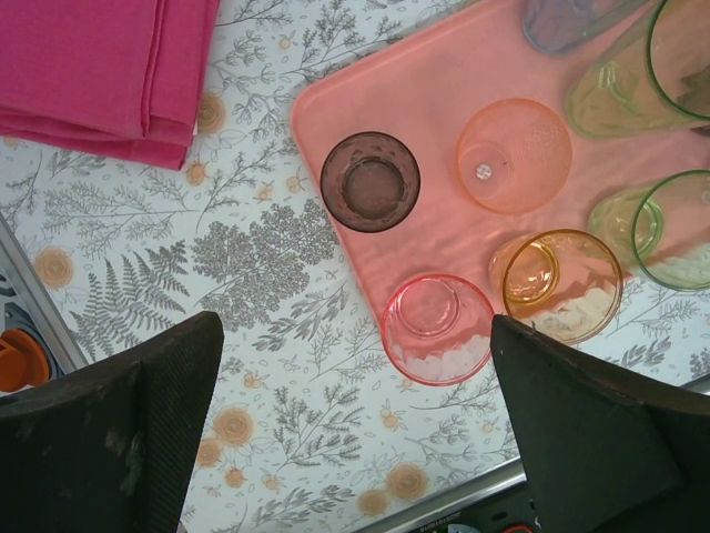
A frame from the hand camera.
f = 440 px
Query: Locate the tray and estimate the distance from the camera (centimeters).
Result: (422,100), 38.4 cm
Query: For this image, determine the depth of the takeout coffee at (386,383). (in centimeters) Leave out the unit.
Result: not found
Query: distance from camera to the spot at (107,220)? (in centimeters) Leave out the unit.
Result: 42.0
Query: How far is the spot at (586,194) to the spot at (284,415)? (in centimeters) Leave out the unit.
Result: 35.0
